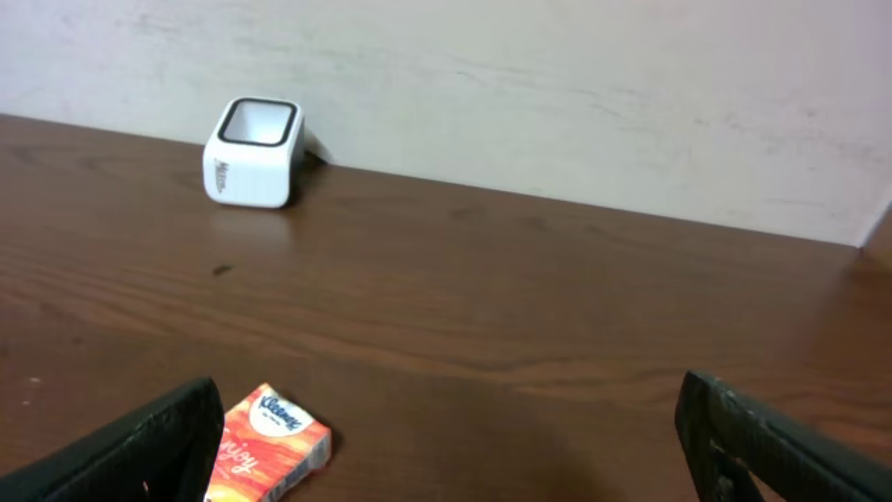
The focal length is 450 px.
Operator: You're looking through the wrist camera. How would you move to aim straight at the small orange tissue packet?
Robot: left by 8.3 cm and down by 11.0 cm
Operator: The small orange tissue packet: still ahead of the fingertips after they advance 4 cm in the direction they face?
Robot: yes
